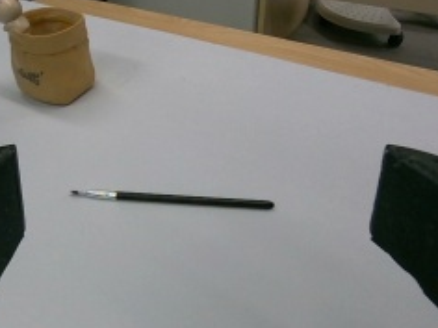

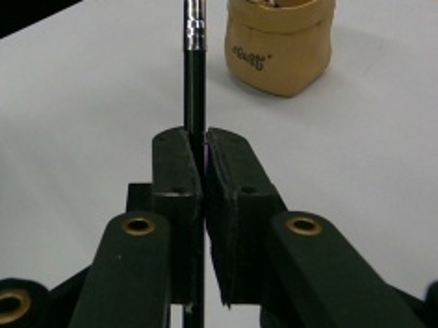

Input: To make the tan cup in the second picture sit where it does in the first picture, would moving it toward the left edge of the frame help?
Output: Yes
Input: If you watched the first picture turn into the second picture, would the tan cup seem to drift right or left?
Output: Right
